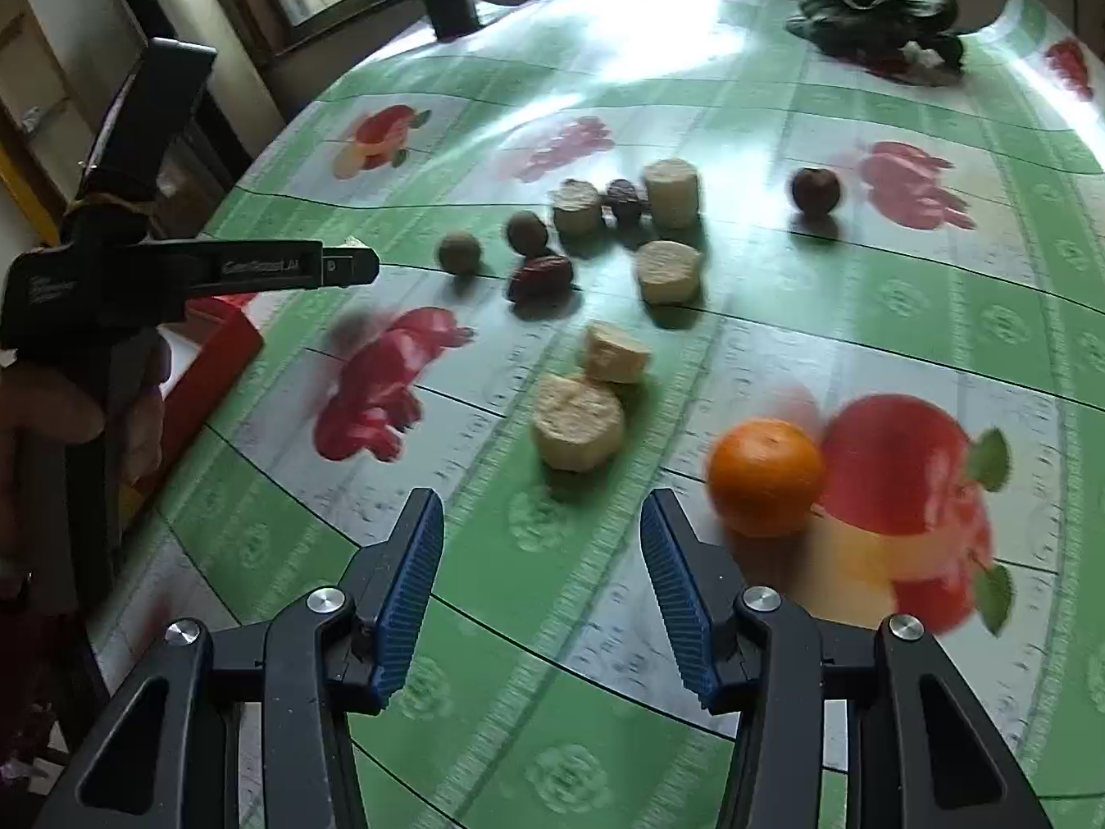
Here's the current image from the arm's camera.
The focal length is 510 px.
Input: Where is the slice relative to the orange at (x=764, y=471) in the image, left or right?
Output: Left
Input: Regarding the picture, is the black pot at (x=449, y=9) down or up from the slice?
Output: Up
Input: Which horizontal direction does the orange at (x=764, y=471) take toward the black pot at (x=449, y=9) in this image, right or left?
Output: Left
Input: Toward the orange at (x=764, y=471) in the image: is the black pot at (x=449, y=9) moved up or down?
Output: Down
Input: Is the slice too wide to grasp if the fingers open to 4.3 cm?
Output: No
